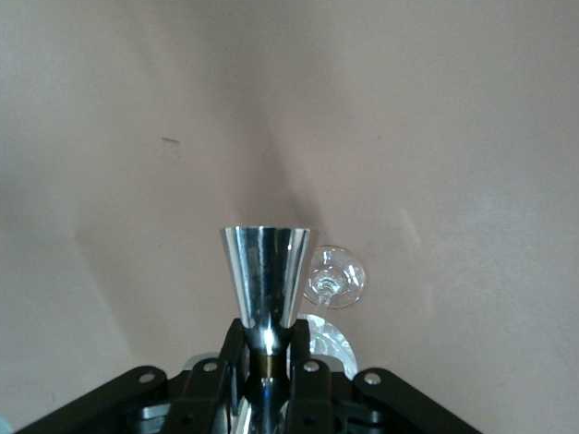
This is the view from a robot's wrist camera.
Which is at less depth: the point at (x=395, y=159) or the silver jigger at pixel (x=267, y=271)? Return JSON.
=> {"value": "silver jigger at pixel (x=267, y=271)"}
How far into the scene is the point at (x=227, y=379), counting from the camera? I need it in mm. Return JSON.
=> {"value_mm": 115}
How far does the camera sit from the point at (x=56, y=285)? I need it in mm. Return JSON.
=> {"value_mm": 463}
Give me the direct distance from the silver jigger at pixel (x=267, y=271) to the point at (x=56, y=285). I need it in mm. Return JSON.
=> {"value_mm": 449}
